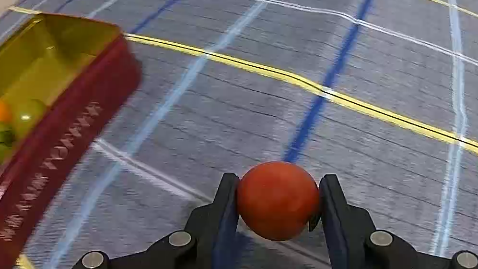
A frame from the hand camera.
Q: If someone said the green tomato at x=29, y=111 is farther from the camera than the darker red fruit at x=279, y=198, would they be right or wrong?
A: right
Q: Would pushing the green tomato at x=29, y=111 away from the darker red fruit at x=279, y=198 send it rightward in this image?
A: no
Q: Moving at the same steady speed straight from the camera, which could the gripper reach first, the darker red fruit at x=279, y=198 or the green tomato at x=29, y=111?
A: the darker red fruit
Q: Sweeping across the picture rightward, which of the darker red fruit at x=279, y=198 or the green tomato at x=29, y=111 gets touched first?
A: the green tomato
